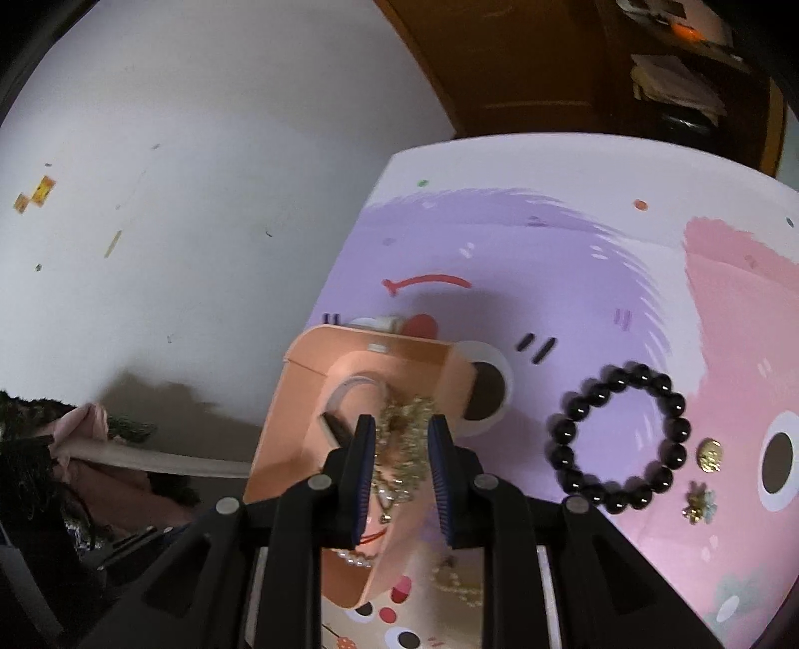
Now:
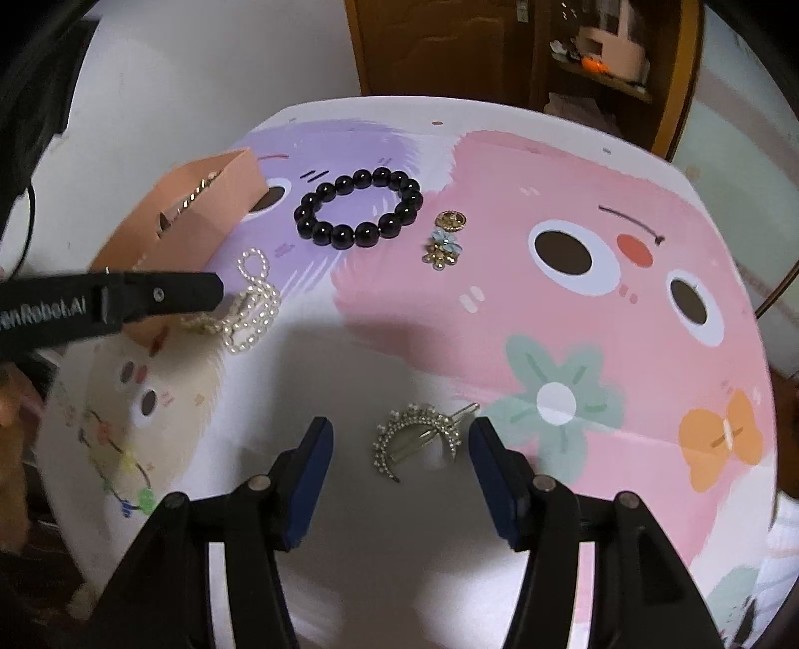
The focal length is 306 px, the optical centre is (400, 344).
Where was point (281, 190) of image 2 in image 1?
[497, 375]
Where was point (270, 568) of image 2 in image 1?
on the gripper
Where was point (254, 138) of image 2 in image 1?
[383, 221]
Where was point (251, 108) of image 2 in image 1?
[328, 136]
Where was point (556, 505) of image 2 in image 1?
on the gripper
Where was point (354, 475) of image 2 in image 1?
out of view
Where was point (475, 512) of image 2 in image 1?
out of view
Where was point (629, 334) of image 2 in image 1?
out of view
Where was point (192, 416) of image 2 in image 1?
out of view
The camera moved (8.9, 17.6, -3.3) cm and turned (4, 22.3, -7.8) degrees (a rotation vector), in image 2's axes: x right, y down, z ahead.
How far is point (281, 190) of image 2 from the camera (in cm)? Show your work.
Match in image 1: (497, 375)
Lens distortion: too large to triangulate
Estimated depth: about 23.3 cm
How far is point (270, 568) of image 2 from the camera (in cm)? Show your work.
Match in image 1: it moves with the camera, so can't triangulate
Estimated depth: about 4.7 cm
